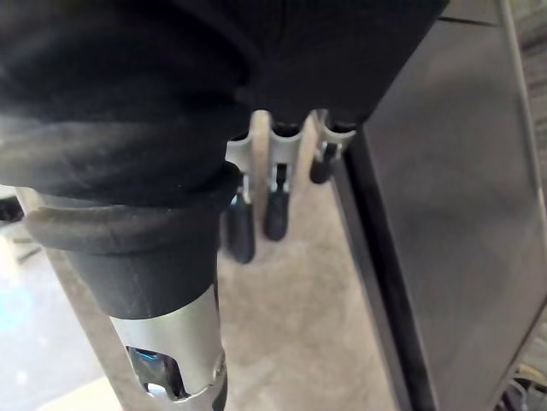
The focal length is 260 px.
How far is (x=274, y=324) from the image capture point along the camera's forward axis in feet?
0.61

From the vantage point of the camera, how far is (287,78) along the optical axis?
0.06 meters

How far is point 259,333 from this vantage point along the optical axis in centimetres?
17.9

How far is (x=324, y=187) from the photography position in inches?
8.39

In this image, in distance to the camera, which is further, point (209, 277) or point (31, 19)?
point (209, 277)

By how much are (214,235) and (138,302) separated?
0.079 ft

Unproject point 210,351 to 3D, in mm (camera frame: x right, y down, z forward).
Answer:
(-18, 42, 80)

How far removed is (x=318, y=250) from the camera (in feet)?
0.72

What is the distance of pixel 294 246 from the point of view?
0.20 metres

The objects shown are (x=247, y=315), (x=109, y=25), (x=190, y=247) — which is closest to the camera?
(x=109, y=25)

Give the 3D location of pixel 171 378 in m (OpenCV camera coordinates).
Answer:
(-0.028, 0.048, 0.076)

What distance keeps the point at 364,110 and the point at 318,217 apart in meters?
0.14

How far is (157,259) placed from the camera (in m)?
0.06

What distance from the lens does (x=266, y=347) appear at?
0.19 m

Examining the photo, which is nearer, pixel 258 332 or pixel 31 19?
pixel 31 19

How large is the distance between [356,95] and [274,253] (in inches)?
5.38

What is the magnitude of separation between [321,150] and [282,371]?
0.566 ft

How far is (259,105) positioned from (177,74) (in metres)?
0.04

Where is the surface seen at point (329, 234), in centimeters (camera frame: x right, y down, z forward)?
(5.4, 1.6, 22.5)

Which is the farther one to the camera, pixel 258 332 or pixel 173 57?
pixel 258 332

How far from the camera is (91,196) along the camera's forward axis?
1.88 inches

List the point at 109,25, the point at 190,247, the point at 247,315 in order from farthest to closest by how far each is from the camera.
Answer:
the point at 247,315 → the point at 190,247 → the point at 109,25

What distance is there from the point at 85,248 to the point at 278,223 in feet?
0.43
